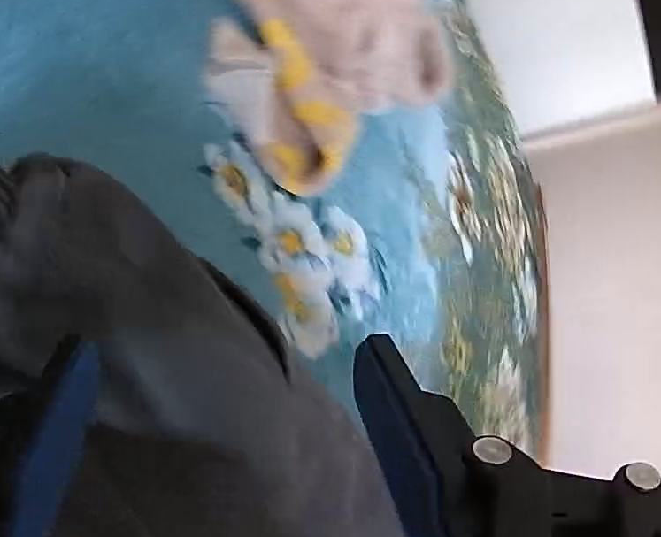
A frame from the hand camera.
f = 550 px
Prompt: is point column 457, row 126 nearer to camera compared to point column 558, row 157
Response: yes

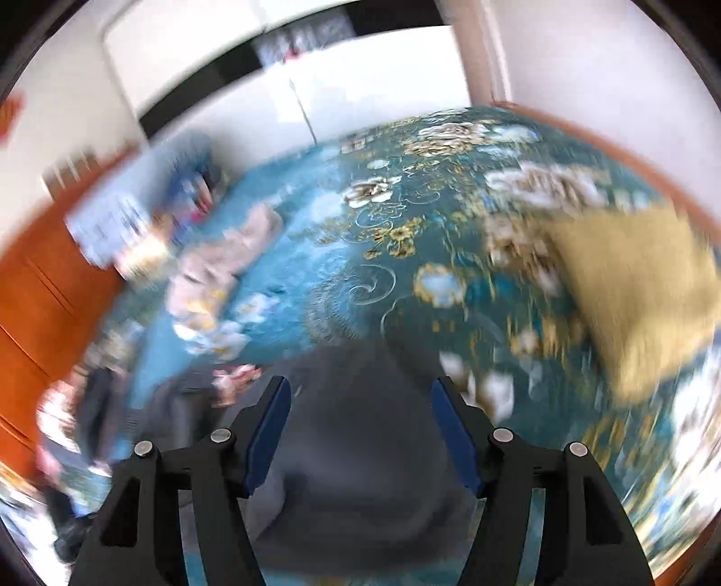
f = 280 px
Prompt: is point column 350, row 201 nearer to camera compared to point column 128, row 273
Response: yes

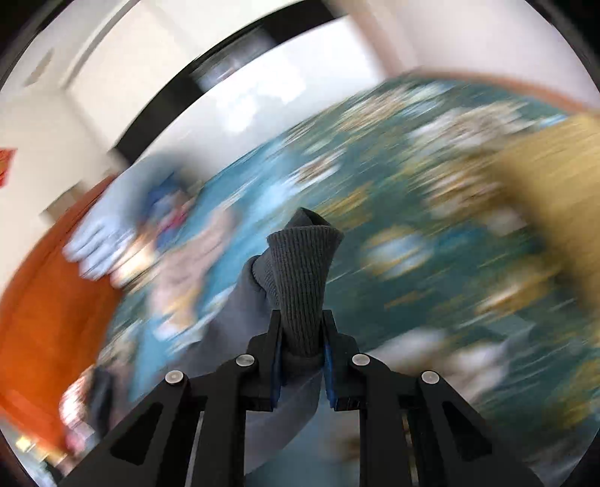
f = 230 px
Prompt: is point column 183, row 433 nearer to camera compared to point column 410, row 329
Response: yes

